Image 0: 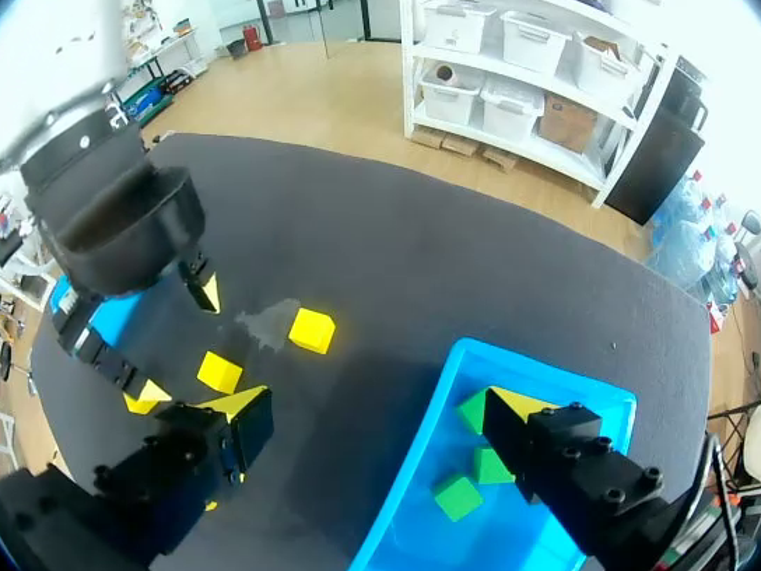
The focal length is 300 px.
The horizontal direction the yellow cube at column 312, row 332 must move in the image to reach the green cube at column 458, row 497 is right.
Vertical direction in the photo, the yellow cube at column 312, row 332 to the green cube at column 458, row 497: down.
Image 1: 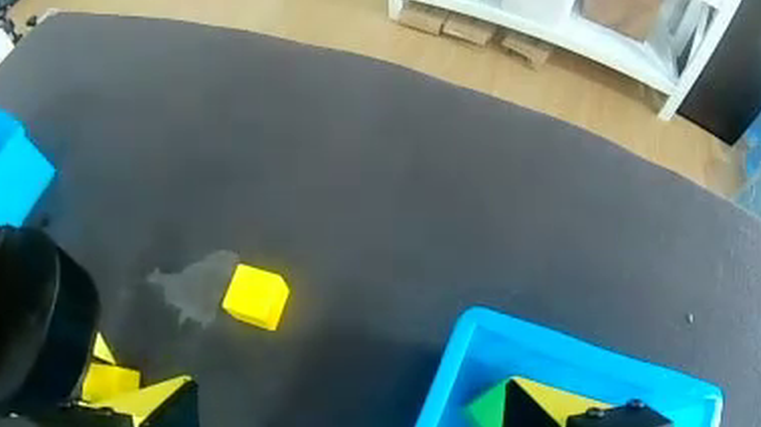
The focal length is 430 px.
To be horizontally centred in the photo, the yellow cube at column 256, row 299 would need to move right.
